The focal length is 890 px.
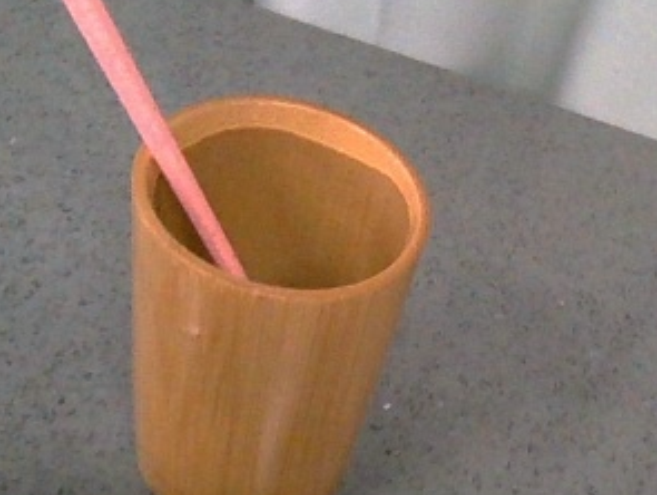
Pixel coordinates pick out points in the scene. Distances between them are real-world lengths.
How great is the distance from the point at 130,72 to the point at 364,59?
0.317 m

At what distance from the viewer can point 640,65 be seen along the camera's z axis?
19.96 inches

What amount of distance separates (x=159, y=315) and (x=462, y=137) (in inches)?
11.43

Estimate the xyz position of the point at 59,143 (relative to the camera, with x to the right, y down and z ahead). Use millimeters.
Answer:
(-124, -47, 439)

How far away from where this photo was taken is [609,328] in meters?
0.410

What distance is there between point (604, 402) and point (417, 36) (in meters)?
0.259

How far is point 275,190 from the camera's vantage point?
0.947 feet

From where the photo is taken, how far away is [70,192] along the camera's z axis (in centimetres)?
41.8

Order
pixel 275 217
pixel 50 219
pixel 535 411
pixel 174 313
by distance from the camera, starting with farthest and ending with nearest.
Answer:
pixel 50 219 > pixel 535 411 > pixel 275 217 > pixel 174 313

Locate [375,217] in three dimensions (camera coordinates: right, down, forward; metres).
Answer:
(0.015, -0.009, 0.274)

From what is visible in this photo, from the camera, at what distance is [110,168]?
432 mm

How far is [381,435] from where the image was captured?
0.347m

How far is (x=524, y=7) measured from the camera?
53.3 centimetres

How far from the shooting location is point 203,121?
263 mm

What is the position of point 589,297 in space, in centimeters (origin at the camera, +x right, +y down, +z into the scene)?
(12.7, 2.4, 42.3)

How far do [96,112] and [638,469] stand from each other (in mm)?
306

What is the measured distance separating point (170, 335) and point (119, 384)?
11.4 cm

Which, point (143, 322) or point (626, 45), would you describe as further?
point (626, 45)

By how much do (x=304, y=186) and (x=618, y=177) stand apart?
0.271 meters

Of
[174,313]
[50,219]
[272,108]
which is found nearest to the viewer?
[174,313]

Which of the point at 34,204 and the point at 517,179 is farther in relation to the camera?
the point at 517,179

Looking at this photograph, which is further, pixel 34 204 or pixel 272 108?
pixel 34 204

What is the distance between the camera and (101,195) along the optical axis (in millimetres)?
419
